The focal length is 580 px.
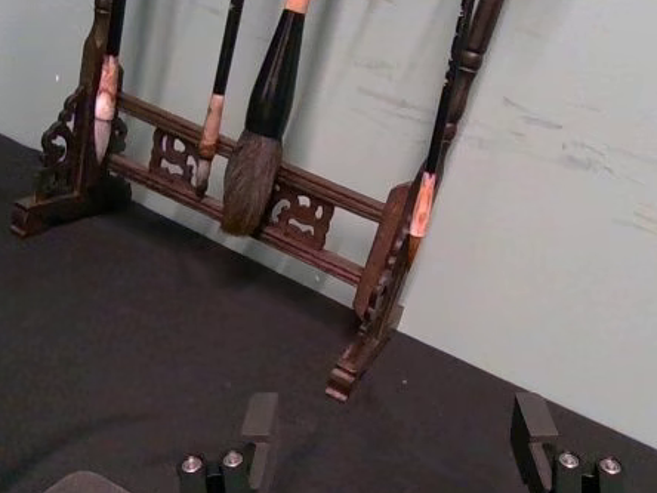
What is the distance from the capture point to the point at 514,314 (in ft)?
1.266

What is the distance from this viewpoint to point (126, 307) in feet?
1.237

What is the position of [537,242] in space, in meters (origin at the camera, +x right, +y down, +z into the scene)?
(0.134, -0.003, 0.365)

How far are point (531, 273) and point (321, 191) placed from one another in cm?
14.6

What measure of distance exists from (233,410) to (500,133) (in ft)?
0.745

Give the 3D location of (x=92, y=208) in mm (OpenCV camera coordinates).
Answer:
(-181, -30, 462)

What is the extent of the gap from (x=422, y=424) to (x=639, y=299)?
0.505 ft

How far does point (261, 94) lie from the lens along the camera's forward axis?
0.337 metres

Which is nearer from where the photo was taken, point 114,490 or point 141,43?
point 114,490

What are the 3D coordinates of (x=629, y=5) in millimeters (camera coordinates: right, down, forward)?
(166, -133, 304)

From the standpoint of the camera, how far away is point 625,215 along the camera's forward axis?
1.104ft

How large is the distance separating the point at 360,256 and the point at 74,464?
0.219m

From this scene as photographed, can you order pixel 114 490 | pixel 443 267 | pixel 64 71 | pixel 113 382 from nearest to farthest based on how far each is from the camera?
pixel 114 490 → pixel 113 382 → pixel 443 267 → pixel 64 71

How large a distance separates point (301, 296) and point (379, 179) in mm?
106

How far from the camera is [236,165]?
349 millimetres

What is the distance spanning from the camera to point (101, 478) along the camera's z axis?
262 millimetres

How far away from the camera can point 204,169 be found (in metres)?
0.387

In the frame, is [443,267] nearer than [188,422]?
No

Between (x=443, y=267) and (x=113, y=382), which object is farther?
(x=443, y=267)

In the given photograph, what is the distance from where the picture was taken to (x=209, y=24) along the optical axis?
1.417ft

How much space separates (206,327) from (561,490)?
27.6 cm

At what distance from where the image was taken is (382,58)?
378mm

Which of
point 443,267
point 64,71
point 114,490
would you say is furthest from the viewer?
point 64,71
